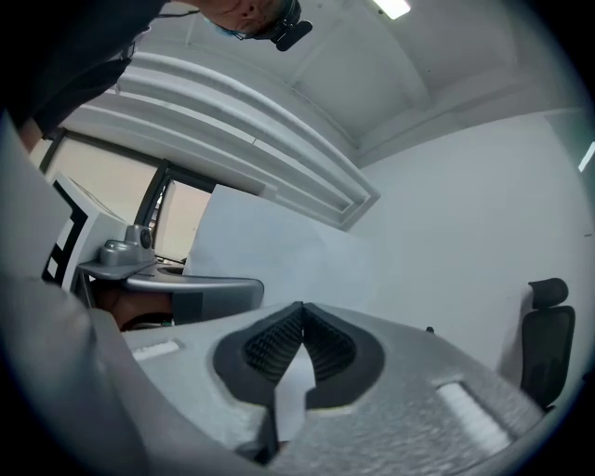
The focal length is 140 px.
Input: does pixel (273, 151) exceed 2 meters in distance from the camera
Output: no
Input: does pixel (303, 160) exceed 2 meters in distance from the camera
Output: no
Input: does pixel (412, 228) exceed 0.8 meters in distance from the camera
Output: yes
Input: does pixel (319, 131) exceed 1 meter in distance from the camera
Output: yes
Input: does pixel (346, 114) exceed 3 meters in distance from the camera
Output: no
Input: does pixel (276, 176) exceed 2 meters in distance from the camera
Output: no
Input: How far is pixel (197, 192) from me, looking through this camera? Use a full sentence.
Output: Measured from the camera, pixel (197, 192) is 1.25 meters away.
